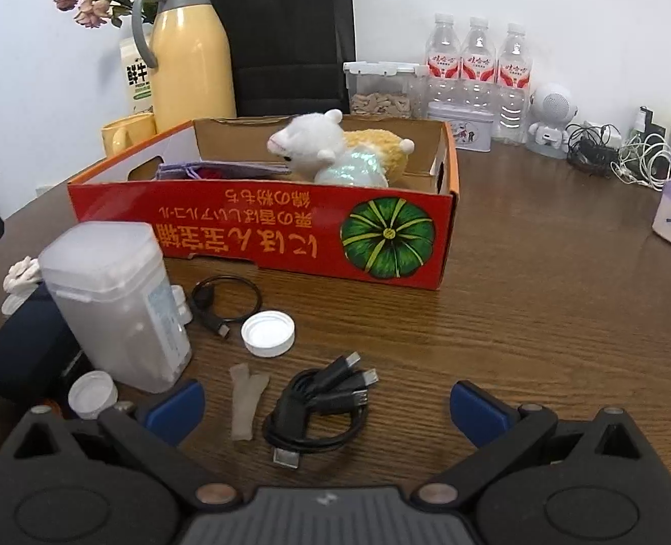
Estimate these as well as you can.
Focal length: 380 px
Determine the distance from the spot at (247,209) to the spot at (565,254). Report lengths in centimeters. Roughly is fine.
26 centimeters or so.
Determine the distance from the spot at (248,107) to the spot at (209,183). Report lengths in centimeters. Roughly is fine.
47 centimeters or so.
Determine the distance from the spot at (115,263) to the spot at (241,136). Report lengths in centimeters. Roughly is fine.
35 centimeters or so.
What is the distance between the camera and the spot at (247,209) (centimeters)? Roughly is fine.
It's roughly 24 centimeters from the lens.
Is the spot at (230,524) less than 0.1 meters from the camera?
yes
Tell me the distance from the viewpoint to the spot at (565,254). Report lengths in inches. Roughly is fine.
Approximately 11 inches.
